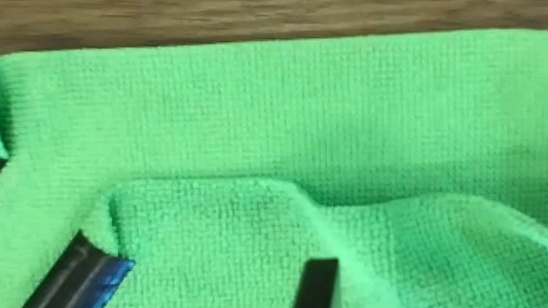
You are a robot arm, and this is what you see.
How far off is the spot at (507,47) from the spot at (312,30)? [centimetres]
Approximately 5.8 cm.
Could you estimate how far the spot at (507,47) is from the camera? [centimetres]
Approximately 20.8 cm.
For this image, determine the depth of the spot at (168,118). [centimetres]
Approximately 23.9 cm.
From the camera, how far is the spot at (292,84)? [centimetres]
Approximately 22.7 cm.
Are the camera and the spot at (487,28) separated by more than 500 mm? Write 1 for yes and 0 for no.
0
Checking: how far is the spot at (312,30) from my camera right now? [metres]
Approximately 0.228 m.
